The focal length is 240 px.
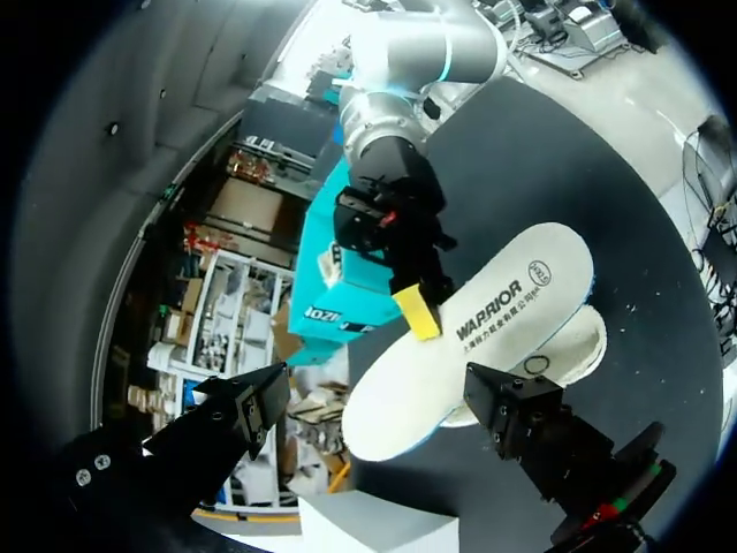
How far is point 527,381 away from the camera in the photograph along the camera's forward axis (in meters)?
0.070

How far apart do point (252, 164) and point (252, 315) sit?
2.622m

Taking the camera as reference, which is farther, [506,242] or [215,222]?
[215,222]

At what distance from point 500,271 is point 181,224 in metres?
3.350

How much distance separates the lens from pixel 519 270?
0.126m

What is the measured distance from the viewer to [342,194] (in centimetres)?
16.2

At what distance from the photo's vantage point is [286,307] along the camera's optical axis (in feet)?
5.874

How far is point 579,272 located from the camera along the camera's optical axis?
9.1 centimetres

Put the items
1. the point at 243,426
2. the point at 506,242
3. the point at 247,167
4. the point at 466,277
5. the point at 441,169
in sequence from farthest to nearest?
the point at 247,167 > the point at 441,169 > the point at 466,277 > the point at 506,242 > the point at 243,426

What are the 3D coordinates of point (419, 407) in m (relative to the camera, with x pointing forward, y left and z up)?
(0.152, -0.031, -0.086)

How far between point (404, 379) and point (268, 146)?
4.123 m

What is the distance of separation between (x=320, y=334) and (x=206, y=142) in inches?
168.51

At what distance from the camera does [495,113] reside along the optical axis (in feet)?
1.183

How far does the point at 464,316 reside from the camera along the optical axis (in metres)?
0.151

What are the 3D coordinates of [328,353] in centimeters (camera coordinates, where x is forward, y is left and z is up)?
(178.1, 35.5, -53.0)

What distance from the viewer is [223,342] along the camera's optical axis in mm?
1840

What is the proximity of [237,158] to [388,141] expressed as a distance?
4.132 meters

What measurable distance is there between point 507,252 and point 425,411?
0.117m

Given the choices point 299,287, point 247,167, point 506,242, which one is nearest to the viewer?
point 506,242

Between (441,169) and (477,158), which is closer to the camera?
(477,158)

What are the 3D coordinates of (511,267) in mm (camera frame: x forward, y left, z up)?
(131, -82, 9)

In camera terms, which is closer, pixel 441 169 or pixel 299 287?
pixel 441 169

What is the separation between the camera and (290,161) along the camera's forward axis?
3377mm
